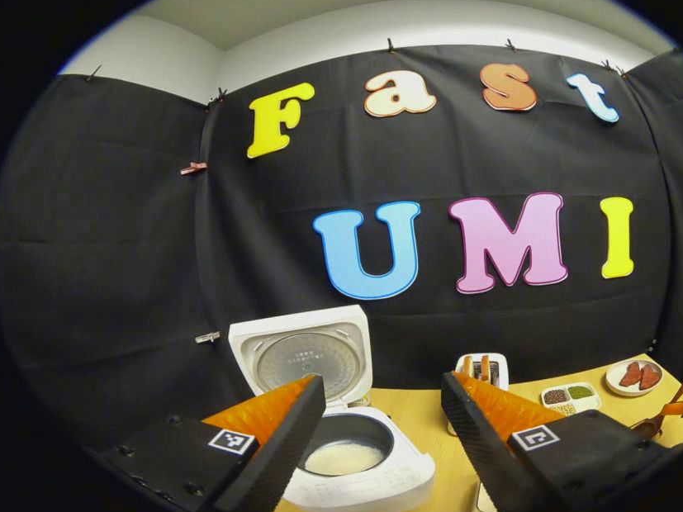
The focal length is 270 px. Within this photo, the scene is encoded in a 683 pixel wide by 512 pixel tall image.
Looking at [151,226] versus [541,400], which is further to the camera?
[151,226]

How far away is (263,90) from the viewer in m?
0.882

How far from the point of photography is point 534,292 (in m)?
0.610

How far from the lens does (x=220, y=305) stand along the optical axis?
0.955m

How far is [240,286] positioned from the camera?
95.0cm

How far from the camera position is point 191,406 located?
2.392ft

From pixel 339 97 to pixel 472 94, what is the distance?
0.464 m

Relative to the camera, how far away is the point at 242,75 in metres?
0.929

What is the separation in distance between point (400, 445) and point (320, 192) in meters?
0.798

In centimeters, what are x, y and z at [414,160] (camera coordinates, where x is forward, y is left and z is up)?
(72.8, -21.2, 32.9)

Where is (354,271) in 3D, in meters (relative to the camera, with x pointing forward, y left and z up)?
(0.809, -0.040, -0.053)

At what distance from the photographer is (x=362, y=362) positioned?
464 mm

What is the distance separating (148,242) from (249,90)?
32.36 inches

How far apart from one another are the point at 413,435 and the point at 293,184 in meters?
0.913

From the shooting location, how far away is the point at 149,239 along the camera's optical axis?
0.751 m

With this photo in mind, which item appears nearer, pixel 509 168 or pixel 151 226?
pixel 509 168

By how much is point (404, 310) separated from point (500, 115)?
0.776 m

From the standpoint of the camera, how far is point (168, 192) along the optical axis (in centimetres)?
82.6

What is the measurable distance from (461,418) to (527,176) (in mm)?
783

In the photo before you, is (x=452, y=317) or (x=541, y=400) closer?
(x=541, y=400)

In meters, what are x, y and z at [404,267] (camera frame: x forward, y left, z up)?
(0.757, -0.183, -0.040)

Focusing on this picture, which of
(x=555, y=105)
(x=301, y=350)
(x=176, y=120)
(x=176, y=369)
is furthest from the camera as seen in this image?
(x=176, y=120)

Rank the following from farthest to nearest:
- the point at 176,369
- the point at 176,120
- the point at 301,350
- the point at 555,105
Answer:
1. the point at 176,120
2. the point at 176,369
3. the point at 555,105
4. the point at 301,350
